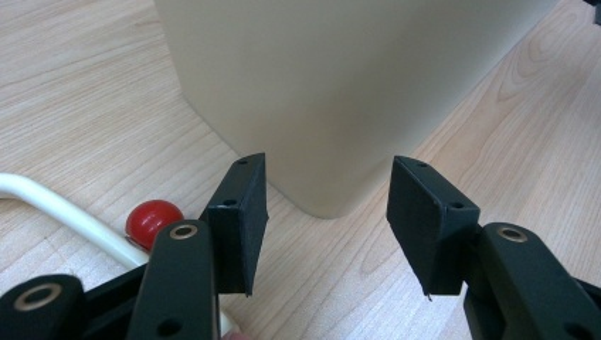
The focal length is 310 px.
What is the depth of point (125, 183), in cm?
16.2
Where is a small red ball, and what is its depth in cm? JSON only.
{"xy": [152, 220], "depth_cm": 13.4}
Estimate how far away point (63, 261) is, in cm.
14.0
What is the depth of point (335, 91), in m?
0.095
